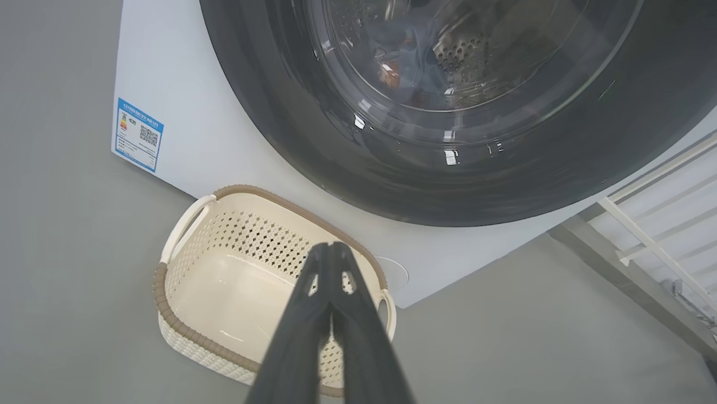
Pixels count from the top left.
When the point at [441, 202] and the point at [255, 228] are compared by camera distance, the farther is the point at [255, 228].
The camera's distance to the point at [197, 321] comes out to 16.1 inches.
The point at [663, 264] has a depth from the camera of 53.0 inches.
The depth of the point at [495, 192] is 13.8 inches.
In this image, the depth of the point at [2, 134] is roughly 15.3 inches.
